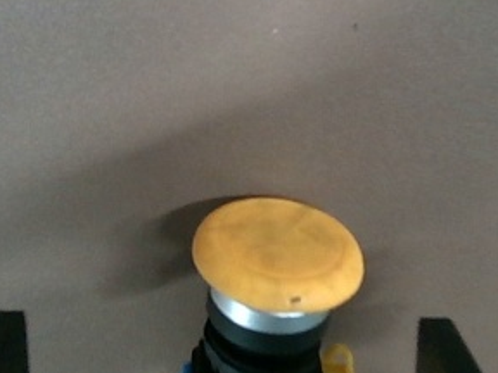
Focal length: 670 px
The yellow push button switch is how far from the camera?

around 14.7 centimeters

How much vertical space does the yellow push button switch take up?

around 3.4 centimeters

